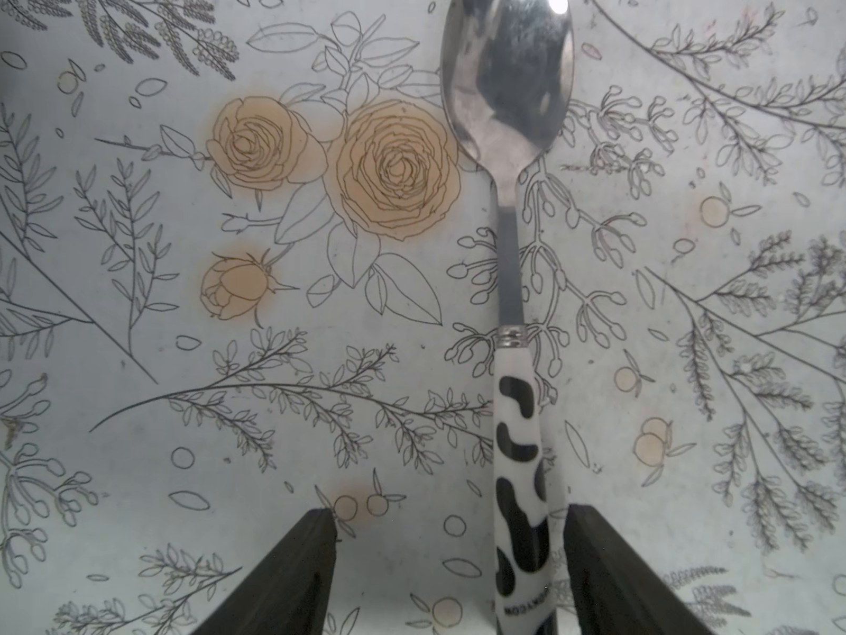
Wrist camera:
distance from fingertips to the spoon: 13.0 centimetres.
